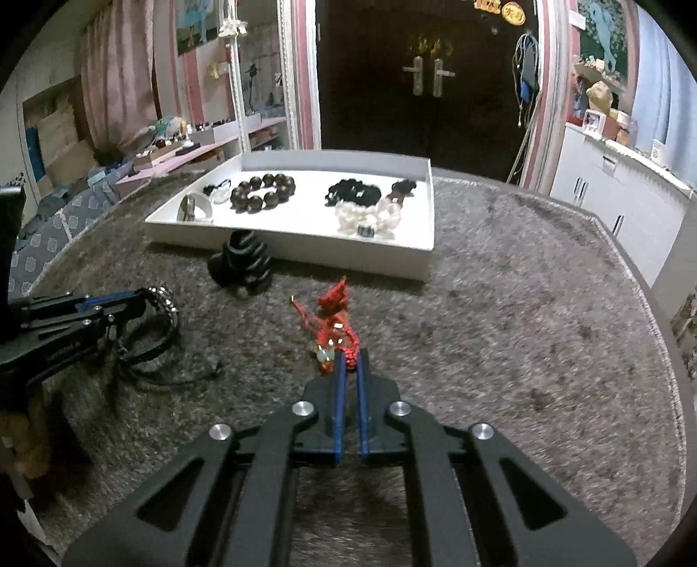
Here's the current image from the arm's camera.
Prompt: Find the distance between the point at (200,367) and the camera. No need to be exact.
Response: Approximately 16 centimetres.

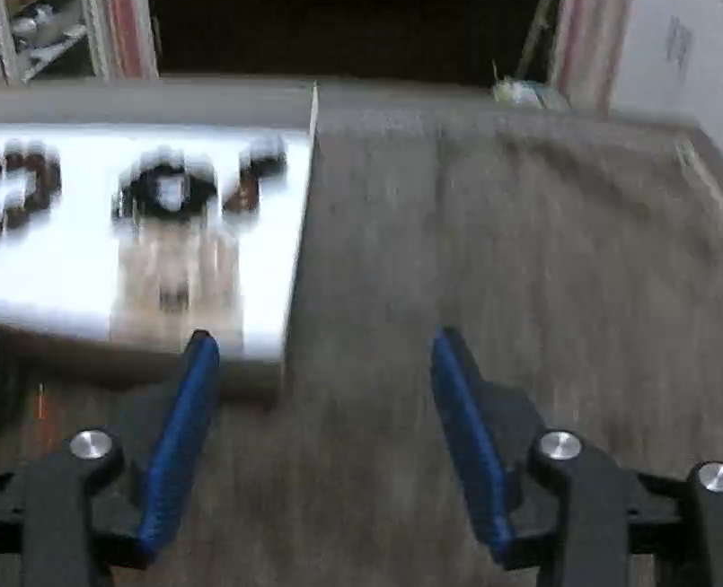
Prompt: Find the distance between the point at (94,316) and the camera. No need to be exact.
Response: Approximately 28 centimetres.

